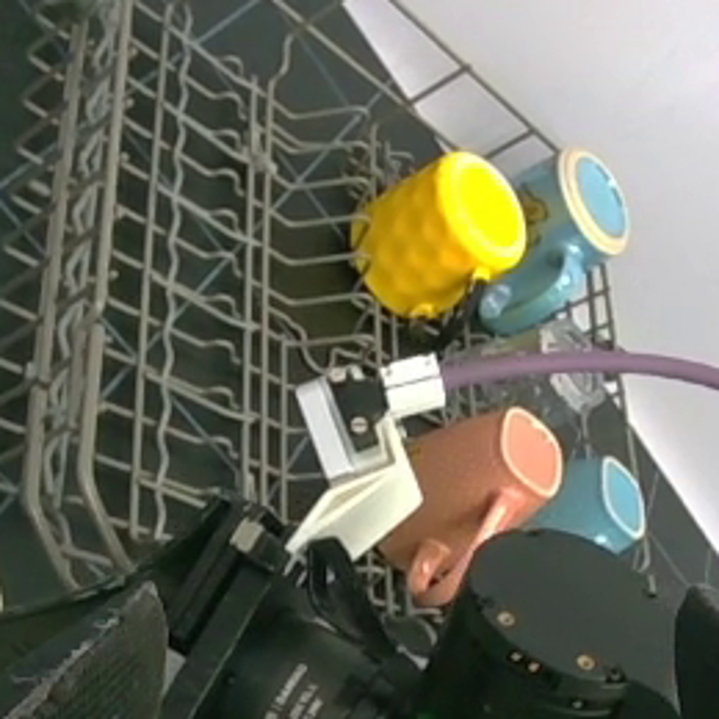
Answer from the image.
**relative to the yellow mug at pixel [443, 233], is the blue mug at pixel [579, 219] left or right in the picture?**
Right.

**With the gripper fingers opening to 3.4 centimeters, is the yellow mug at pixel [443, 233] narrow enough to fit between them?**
No.

